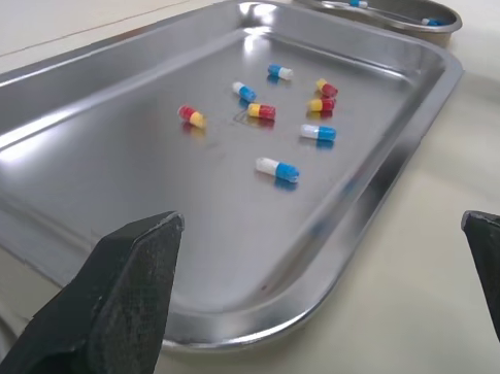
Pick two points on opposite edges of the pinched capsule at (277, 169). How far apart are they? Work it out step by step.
Real size ≈ 2.4 cm
Endpoints: (255, 162), (298, 176)
Apparent size = √((298 - 255)² + (176 - 162)²) = 45 px
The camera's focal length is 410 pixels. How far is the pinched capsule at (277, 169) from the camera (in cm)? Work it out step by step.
Depth = focal length × real size / apparent size = 410 × 2.4 / 45 = 21.9 cm
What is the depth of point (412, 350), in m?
0.141
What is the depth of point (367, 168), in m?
0.218
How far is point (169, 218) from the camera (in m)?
0.091
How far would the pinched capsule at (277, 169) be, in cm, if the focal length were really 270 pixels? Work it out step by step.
Depth = focal length × real size / apparent size = 270 × 2.4 / 45 = 14.4 cm
